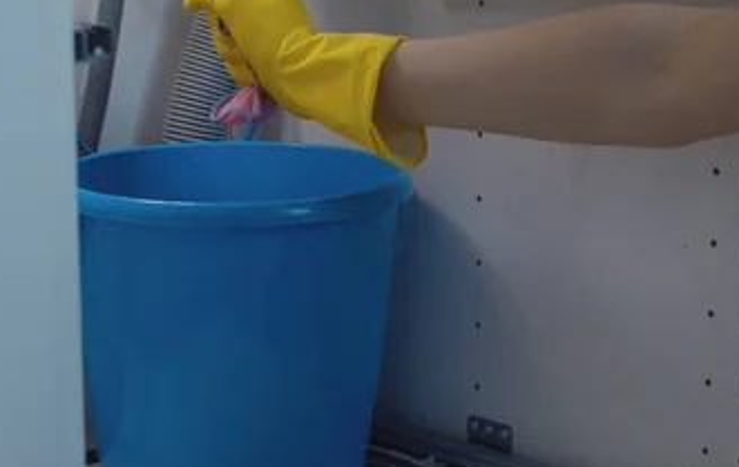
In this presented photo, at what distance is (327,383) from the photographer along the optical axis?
151cm

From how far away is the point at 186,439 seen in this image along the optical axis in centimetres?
149

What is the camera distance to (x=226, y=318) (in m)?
1.45

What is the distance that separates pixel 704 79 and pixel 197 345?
562 millimetres

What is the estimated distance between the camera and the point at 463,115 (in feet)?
4.03

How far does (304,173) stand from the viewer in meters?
1.66

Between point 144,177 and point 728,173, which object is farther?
point 144,177

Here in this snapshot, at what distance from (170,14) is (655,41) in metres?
0.82

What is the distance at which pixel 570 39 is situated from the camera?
1.17 meters

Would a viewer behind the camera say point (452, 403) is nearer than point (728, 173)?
No

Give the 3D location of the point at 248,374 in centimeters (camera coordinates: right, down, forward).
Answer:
(-11, 13, 147)

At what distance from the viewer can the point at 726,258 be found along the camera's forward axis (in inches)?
55.3

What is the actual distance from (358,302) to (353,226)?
0.08 meters

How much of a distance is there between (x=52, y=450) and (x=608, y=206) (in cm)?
73

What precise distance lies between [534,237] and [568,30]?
411 mm

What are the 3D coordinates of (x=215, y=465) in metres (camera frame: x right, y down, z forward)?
(-0.14, 0.22, 1.49)

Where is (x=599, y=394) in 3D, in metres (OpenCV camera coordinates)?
(0.22, 0.15, 1.53)

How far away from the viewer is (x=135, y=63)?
1845 mm

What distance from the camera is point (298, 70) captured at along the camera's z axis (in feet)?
4.33

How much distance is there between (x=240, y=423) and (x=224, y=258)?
163 mm
